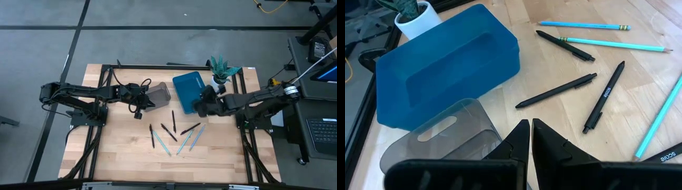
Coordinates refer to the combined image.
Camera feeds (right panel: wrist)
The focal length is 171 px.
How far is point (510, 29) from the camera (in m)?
0.41
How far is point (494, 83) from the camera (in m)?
0.32
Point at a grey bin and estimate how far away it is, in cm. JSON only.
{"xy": [450, 138], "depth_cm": 25.6}
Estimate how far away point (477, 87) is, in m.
0.30
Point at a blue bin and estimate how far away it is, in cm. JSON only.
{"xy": [445, 68], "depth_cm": 38.7}
